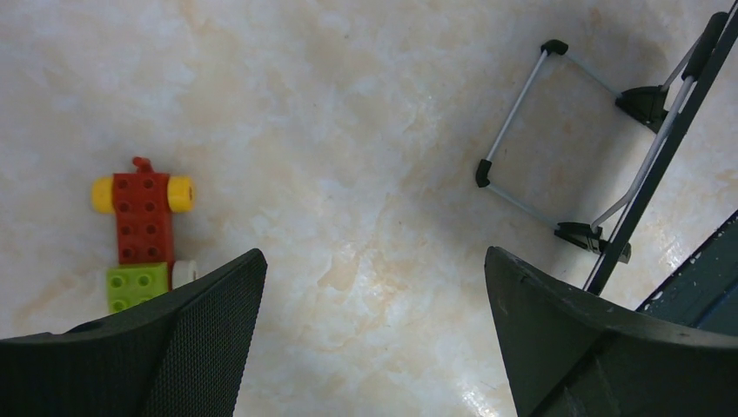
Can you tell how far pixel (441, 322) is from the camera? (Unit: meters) ~0.351 m
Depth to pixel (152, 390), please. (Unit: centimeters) ~7.3 cm
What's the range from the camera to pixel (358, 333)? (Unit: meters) ~0.334 m
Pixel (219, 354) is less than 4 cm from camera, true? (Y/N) N
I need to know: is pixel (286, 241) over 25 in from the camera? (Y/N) N
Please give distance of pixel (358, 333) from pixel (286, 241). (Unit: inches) ~4.1 in
